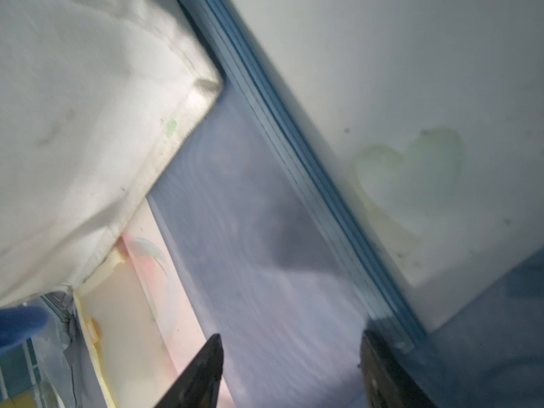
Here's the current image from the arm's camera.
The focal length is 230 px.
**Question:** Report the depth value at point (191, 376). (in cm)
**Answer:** 7.1 cm

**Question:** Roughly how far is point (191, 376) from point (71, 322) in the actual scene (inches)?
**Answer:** 12.0 in

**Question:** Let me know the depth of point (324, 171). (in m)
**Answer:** 0.089 m

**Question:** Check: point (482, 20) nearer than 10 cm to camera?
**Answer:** Yes

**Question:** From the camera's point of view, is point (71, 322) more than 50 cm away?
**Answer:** No

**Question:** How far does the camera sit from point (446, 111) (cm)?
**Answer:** 6.8 cm

